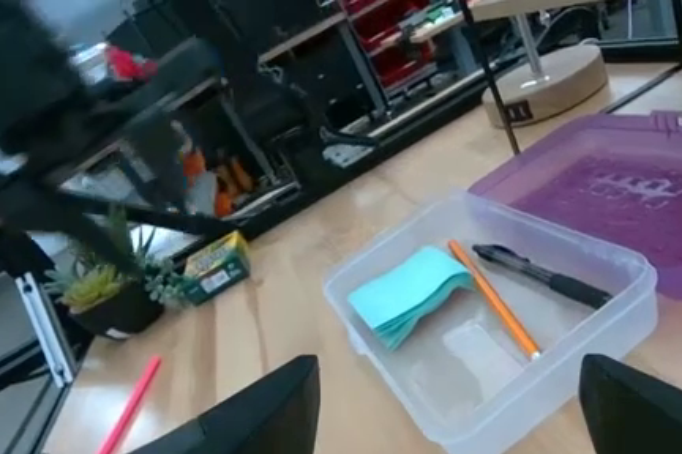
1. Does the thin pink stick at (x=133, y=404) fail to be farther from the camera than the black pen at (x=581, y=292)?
No.
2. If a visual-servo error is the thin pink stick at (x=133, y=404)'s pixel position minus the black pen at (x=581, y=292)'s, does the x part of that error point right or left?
Left.
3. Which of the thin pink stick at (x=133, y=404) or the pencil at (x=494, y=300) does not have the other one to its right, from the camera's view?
The pencil.
